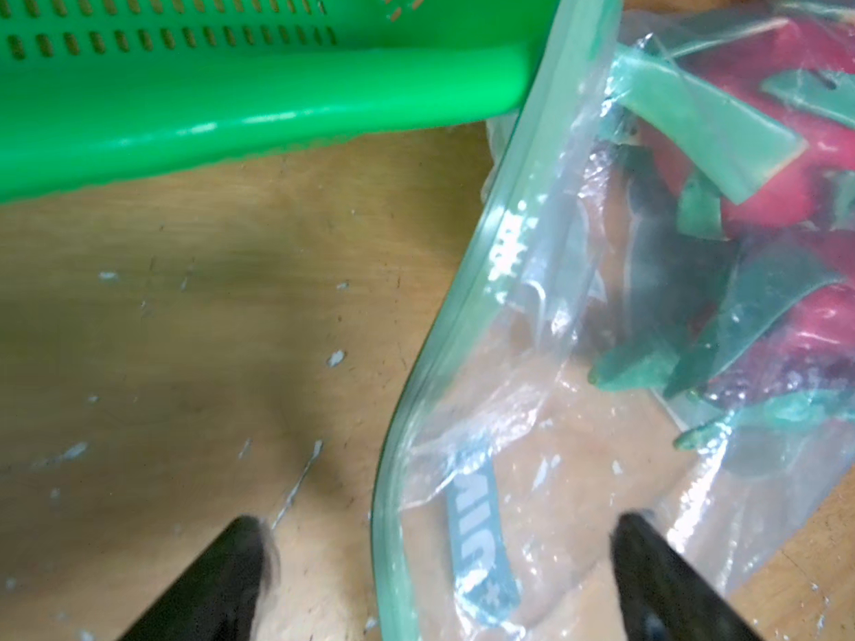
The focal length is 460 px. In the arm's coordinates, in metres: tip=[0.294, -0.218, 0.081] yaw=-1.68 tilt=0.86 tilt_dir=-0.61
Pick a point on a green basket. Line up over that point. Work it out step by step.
Green basket: at (25, 25)
Spot straight below the gripper: (326, 486)
Error right in the image ≈ -0.099 m
Error up in the image ≈ 0.126 m
Image right, in the arm's axes = (cos(yaw), sin(yaw)) = (cos(-1.68), sin(-1.68)) = (-0.109, -0.994)
Image up, in the arm's axes = (-sin(yaw), cos(yaw)) = (0.994, -0.109)
Move = error right × image right + error up × image up = -0.099 × (-0.109, -0.994) + 0.126 × (0.994, -0.109) = (0.136, 0.085) m
Target = tip + move = (0.294, -0.218) + (0.136, 0.085) = (0.430, -0.133) m
Distance to move = √(0.136² + 0.085²) = 0.160 m
Already lined up (within 0.02 m)? 0.160 ≥ 0.02, so no
